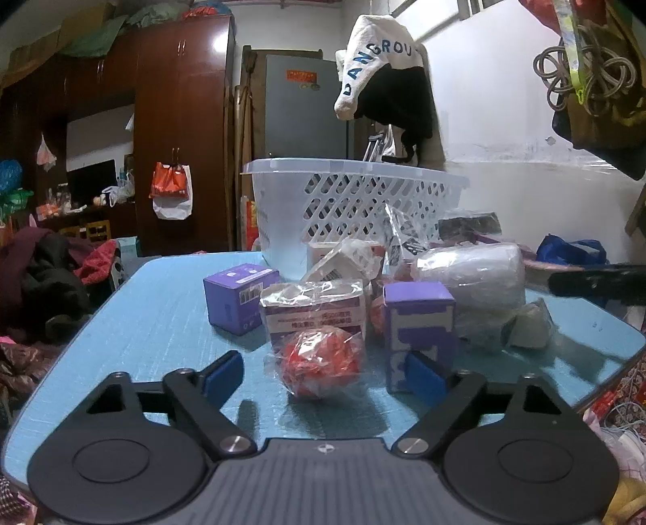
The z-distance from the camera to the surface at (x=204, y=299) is 0.27m.
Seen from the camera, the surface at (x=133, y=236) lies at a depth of 2.12m.
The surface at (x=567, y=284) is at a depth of 0.16m.
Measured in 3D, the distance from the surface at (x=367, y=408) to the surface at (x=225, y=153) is 2.38m.
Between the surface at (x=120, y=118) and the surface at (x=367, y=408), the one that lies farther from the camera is the surface at (x=120, y=118).
